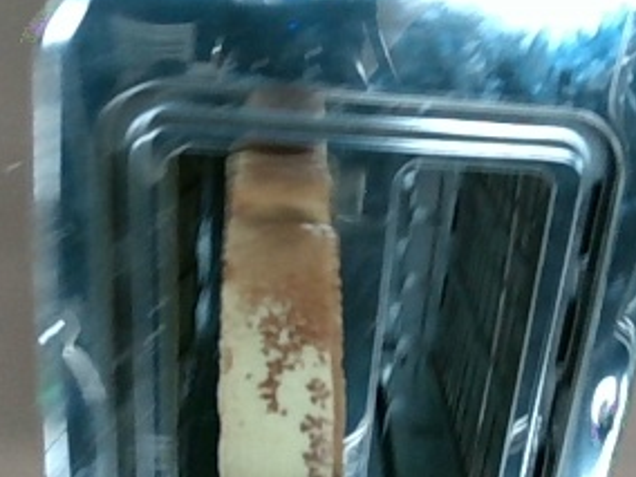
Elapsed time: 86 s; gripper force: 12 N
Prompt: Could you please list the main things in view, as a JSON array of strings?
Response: ["toaster", "slice of bread"]

Prompt: Checking: how far is the toast at (x=278, y=428) from my camera right now?
Response: 132 millimeters.

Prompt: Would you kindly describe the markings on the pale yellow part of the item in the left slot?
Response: It has patchy, speckled brown markings.

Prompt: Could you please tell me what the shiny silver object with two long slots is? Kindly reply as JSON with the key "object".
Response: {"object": "toaster"}

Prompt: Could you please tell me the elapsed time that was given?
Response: 86 s

